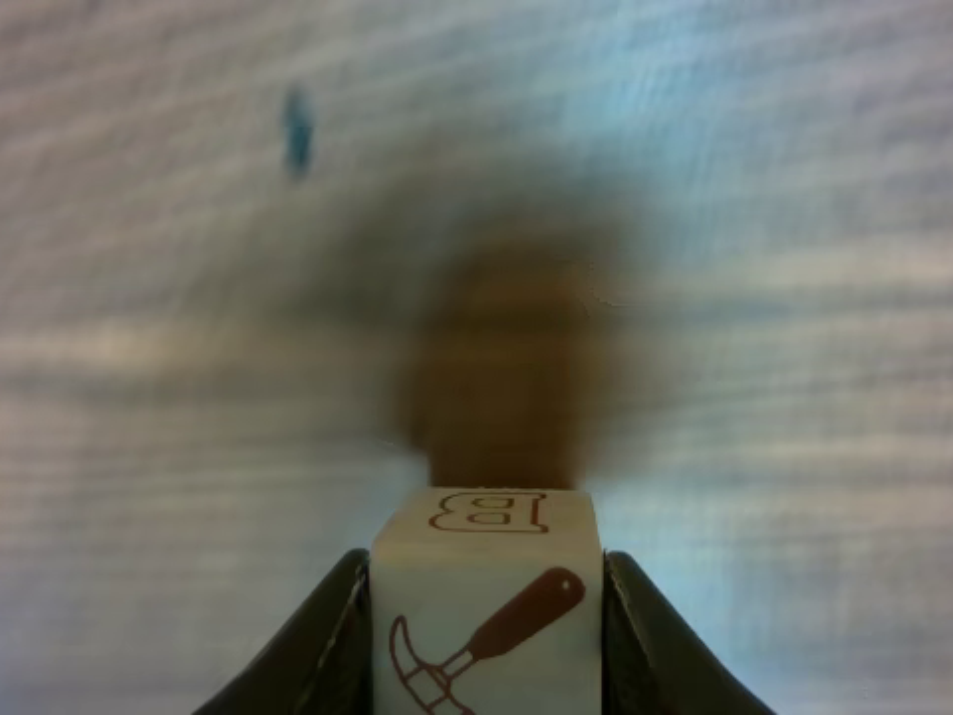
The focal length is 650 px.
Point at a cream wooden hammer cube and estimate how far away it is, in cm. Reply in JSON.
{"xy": [487, 563], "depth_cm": 8.2}
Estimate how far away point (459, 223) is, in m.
0.112
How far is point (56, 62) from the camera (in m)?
0.113
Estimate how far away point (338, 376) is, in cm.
11.9
